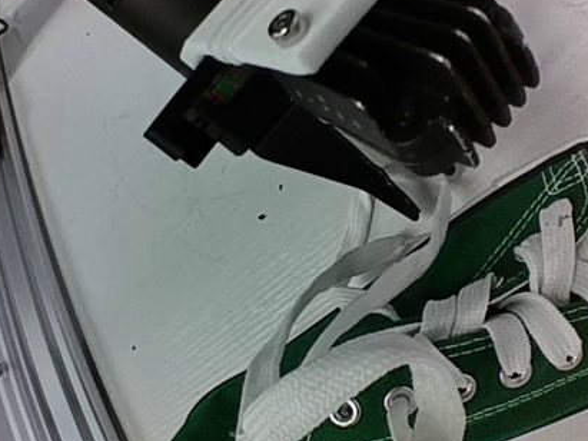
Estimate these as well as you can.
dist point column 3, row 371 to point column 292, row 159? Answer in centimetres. Somewhere around 27.2 centimetres.
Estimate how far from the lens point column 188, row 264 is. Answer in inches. 10.1 inches from the camera.
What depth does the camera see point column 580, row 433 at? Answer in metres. Point column 580, row 433 sits about 0.157 metres away.
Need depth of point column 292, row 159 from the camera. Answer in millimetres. I'd estimate 152 millimetres.
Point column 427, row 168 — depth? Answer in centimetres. Close to 7.9 centimetres.
